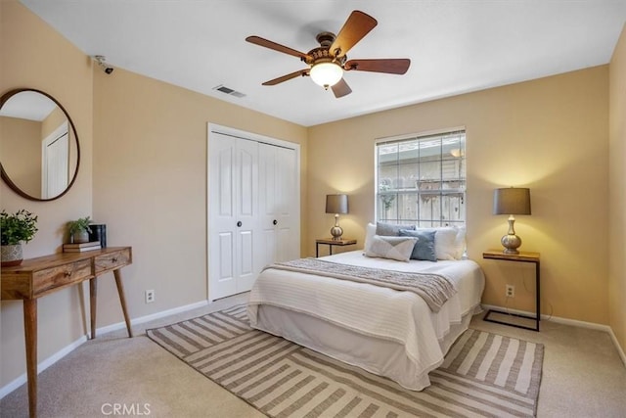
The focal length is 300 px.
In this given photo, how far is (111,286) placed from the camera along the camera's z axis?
2908mm

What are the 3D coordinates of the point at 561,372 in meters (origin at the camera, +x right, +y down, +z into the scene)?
(1.76, 1.15, 2.14)

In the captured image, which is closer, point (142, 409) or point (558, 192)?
point (142, 409)

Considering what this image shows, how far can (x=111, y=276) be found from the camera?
291 centimetres

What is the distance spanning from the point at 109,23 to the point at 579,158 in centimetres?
430

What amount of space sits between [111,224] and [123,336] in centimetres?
104

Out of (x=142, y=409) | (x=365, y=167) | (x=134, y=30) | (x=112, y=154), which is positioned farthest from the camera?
(x=365, y=167)

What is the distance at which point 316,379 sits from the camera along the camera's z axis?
6.82ft

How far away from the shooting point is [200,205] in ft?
12.0

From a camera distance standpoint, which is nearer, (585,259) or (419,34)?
(419,34)

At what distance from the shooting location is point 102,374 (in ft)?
7.06

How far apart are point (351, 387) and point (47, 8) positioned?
332 cm

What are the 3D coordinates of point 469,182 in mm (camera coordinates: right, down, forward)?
(1869, -314, 3611)

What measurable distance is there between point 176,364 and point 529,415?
2320 mm

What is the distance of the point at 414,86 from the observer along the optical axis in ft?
11.3

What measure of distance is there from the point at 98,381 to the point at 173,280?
4.53 feet

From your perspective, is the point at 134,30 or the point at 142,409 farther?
the point at 134,30

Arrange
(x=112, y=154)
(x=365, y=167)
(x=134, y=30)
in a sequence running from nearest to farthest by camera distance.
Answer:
(x=134, y=30) → (x=112, y=154) → (x=365, y=167)

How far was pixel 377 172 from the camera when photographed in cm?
446

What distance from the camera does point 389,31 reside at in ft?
7.74

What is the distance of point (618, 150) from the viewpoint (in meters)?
2.49

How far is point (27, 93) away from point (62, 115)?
12.3 inches

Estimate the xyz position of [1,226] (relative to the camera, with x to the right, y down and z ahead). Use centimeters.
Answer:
(-189, 11, 184)
